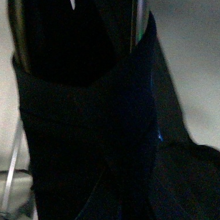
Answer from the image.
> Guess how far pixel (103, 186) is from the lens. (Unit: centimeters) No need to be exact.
Looks like 7 cm.
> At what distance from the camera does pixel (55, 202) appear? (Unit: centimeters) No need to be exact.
Looks like 12 cm.
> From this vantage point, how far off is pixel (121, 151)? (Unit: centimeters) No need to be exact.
That's 7 cm.
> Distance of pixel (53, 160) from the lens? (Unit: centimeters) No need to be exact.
12 cm from the camera.
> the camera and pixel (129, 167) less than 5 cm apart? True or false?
false
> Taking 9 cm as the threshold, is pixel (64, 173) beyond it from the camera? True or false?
true
